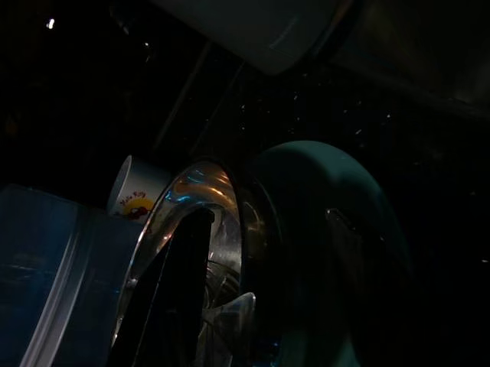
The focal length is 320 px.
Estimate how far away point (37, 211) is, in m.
0.37
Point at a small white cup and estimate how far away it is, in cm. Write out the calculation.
Position in the image: (140, 183)
Endpoints: (125, 217), (149, 165)
Apparent size = √((149 − 125)² + (217 − 165)²) = 57 px
True size ≈ 7.6 cm
Depth = focal length × true size ÷ apparent size = 320 × 7.6 ÷ 57 = 42.7 cm
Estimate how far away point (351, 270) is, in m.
0.08
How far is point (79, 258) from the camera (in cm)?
34.1
